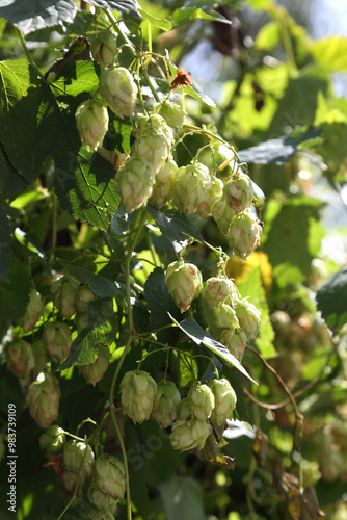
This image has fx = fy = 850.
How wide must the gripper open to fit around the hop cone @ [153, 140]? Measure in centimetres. Roughly 2.3 centimetres.
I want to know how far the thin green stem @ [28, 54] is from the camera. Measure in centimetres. Estimated at 59.9 centimetres.
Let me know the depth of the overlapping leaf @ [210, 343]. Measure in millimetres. The camera is 521 millimetres from the overlapping leaf @ [210, 343].
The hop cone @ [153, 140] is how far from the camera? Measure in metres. 0.499 metres or so.
